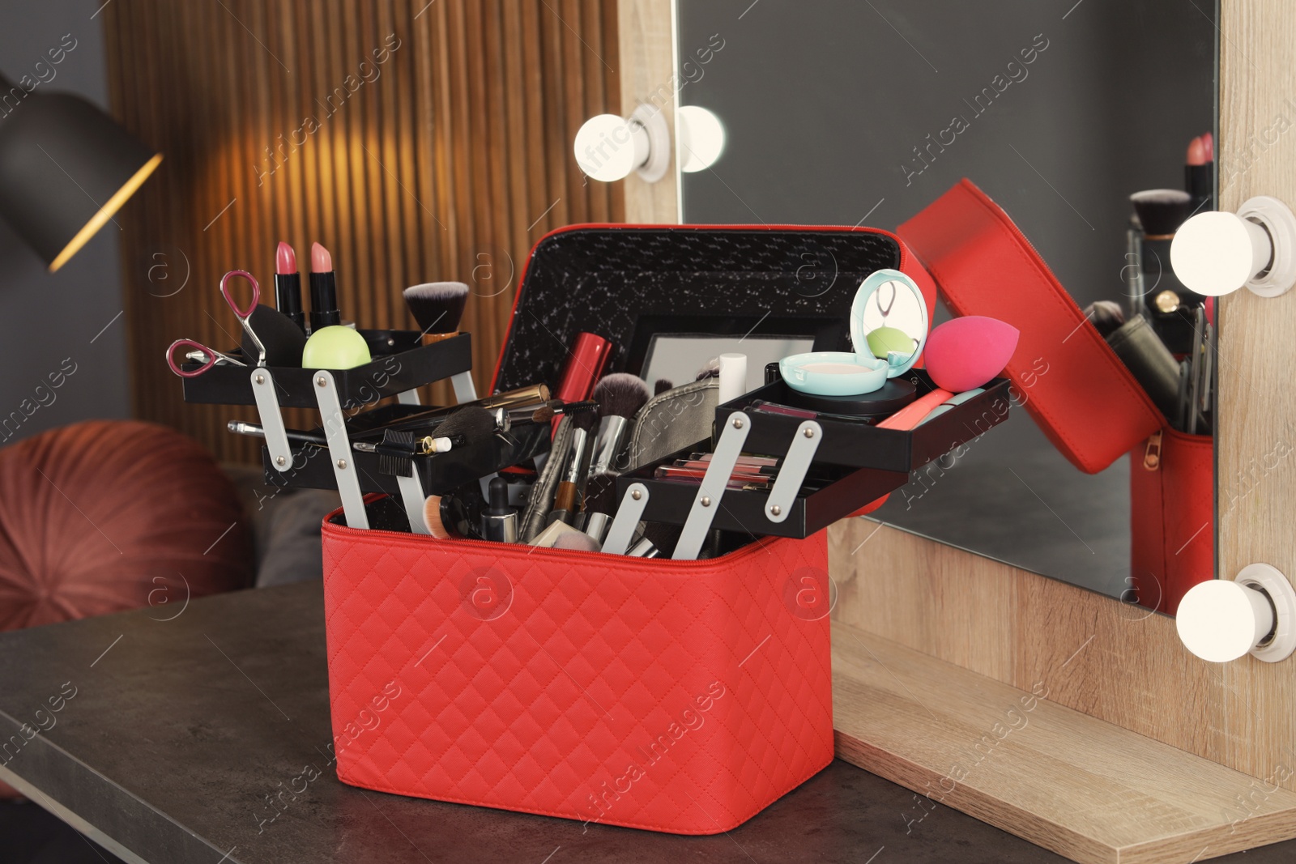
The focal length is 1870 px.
For this image, is the compact powder case at pixel (867, 320) less than 700 mm away from the camera? (yes/no)
no
For this image, is the case lid at pixel (690, 291) less than 600 mm away from the camera? (yes/no)
no
For this image, is the black plastic tray at pixel (752, 504) less than 2000 mm away from the camera? (yes/no)
yes
For this image, is the open beautician case at pixel (600, 621) less than 810 mm away from the camera? (yes/no)
no
For this image, is the surface at (1116, 339) less than 2300 mm away from the camera? (yes/no)
yes
For this image, is the surface at (1033, 112) less than 3000 mm away from the camera? (yes/no)
yes
How distant is the black plastic tray at pixel (752, 504) from the case lid at pixel (690, 291) (mm)? A rough figure will do.
331 mm
